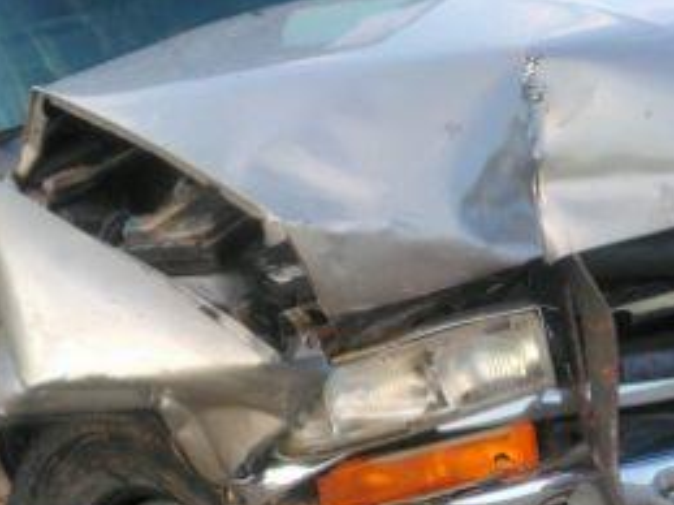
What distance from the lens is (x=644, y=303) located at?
2.04 m

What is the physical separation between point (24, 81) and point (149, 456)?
3.07 ft

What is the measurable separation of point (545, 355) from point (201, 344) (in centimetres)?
53

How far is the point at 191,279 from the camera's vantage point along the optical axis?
2.00 metres

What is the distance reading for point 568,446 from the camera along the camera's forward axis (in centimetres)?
186

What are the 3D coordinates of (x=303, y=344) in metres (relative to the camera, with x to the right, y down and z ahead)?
(-0.05, 0.14, 1.84)

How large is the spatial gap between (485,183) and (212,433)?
57 centimetres

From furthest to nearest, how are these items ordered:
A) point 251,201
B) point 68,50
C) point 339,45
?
point 68,50 > point 339,45 > point 251,201

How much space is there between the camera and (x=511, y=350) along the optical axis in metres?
1.84

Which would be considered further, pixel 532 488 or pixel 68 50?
pixel 68 50

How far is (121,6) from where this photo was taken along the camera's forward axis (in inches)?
110

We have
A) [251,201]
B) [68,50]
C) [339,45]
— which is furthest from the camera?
[68,50]

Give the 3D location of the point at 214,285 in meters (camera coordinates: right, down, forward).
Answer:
(-0.20, 0.05, 1.99)

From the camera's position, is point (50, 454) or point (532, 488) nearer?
point (532, 488)

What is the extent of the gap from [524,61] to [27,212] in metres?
0.90

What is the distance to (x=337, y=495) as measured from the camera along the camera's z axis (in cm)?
183

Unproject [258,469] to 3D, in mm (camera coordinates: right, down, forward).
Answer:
(-120, 334, 1846)

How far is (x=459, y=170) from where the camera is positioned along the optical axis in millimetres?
1851

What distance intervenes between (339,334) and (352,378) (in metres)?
0.07

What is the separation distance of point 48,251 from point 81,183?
0.52ft

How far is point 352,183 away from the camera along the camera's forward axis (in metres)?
1.82

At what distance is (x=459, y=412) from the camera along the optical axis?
1801 millimetres
